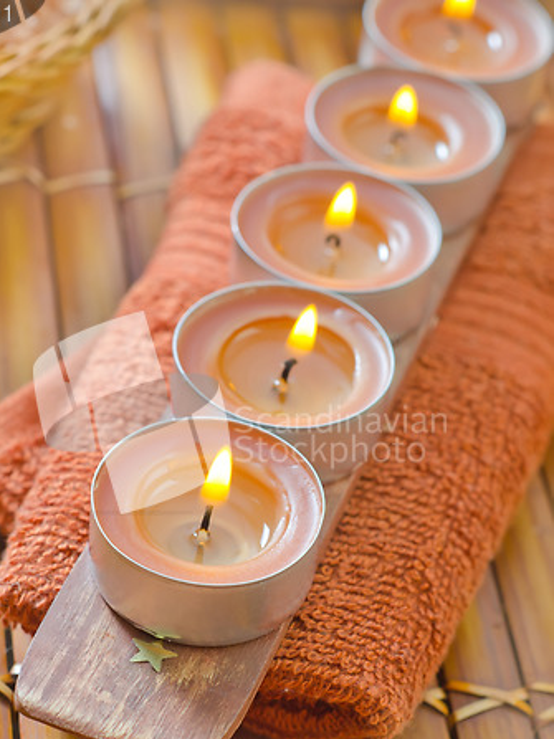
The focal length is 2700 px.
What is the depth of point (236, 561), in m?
0.47
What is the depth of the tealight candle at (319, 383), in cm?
49.3
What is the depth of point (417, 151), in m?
0.54
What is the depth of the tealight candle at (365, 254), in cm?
51.6
